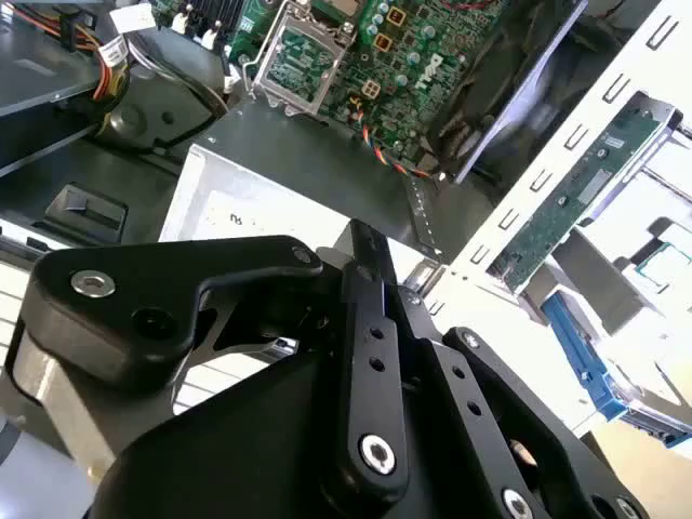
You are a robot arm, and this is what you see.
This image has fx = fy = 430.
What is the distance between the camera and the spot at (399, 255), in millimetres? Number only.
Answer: 229
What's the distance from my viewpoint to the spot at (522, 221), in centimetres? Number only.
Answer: 20.0
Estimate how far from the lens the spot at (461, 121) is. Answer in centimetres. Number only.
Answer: 23.3
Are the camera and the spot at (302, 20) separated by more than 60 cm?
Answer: no
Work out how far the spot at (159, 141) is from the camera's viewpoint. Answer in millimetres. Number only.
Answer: 353
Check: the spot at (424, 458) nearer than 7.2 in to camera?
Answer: yes
